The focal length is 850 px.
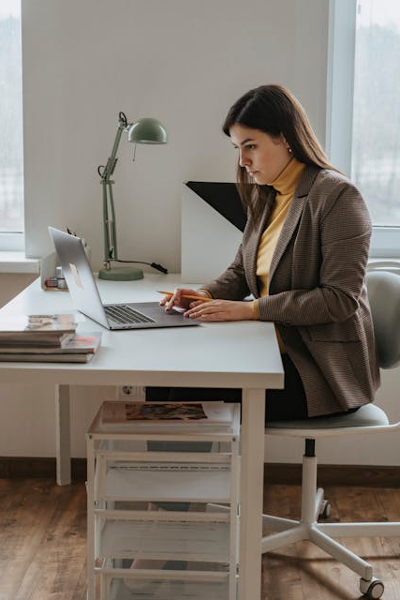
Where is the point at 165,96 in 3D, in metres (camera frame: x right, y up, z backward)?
(-0.12, 0.71, -2.98)

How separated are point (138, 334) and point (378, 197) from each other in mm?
1467

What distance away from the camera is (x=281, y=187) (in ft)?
7.86

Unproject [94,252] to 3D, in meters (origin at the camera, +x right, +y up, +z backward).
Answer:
(-0.39, 0.17, -3.10)

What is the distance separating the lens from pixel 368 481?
3.13 m

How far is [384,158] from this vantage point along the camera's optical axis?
3149 mm

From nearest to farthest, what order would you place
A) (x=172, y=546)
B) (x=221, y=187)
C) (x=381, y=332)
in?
(x=172, y=546) < (x=381, y=332) < (x=221, y=187)

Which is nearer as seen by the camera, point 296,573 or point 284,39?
point 296,573

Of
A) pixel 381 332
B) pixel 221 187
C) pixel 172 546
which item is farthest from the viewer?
pixel 221 187

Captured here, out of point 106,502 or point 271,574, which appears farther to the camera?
point 271,574

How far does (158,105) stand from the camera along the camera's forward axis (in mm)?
2983

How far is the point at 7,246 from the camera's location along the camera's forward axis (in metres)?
3.23

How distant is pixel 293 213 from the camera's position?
7.49ft

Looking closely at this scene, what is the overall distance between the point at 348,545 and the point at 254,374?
3.87 ft

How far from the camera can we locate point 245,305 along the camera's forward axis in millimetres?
2232

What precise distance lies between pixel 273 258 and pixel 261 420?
656 mm

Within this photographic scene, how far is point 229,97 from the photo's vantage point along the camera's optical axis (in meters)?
2.97

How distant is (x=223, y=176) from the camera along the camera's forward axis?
9.92 ft

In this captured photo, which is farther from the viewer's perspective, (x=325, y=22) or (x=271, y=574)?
(x=325, y=22)

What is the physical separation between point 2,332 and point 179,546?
65 cm

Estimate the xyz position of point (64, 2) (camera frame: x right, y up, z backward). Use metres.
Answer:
(-0.47, 1.03, -2.93)

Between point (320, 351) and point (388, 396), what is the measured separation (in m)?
0.99

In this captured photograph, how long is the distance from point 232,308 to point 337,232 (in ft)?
1.09
